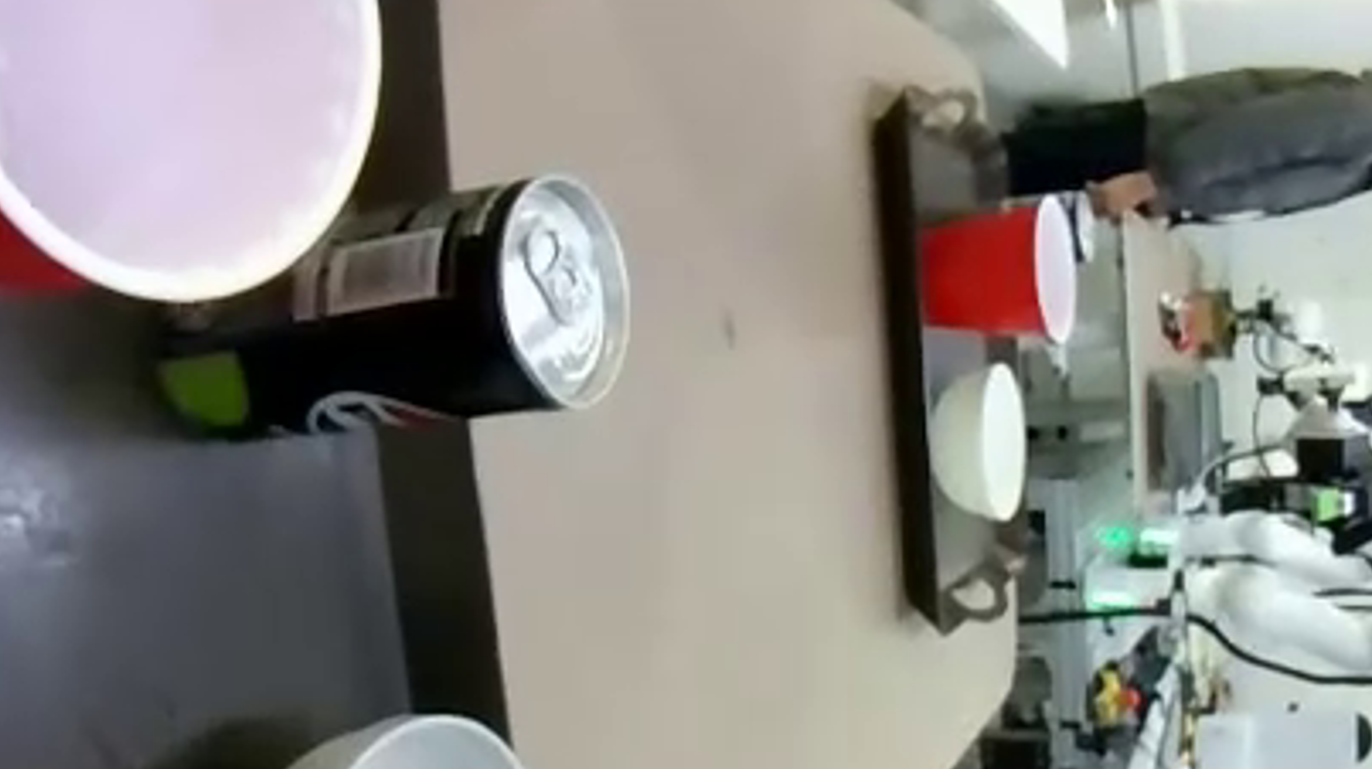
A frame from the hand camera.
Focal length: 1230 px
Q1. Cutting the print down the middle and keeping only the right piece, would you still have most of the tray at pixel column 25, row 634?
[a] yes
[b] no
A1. b

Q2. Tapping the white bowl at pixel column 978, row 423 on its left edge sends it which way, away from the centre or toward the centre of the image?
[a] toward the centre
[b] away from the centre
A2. b

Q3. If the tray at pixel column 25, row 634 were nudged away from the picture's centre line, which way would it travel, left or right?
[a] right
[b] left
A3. b

